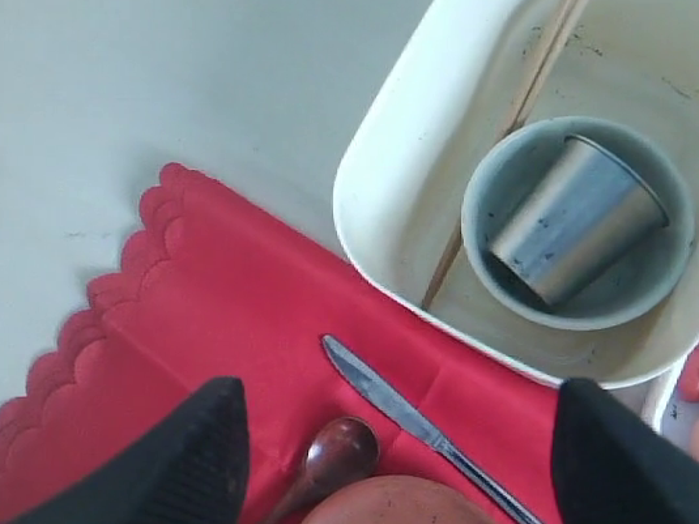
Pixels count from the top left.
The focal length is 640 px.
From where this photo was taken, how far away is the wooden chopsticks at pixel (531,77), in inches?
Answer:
~17.8 in.
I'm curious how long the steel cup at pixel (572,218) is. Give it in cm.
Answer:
~8.2 cm.
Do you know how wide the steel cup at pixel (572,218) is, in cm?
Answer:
~5.8 cm.
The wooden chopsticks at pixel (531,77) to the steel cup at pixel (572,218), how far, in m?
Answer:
~0.146 m.
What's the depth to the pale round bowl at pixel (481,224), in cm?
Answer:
~39.0 cm.
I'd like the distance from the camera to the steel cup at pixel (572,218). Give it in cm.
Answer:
~34.8 cm.
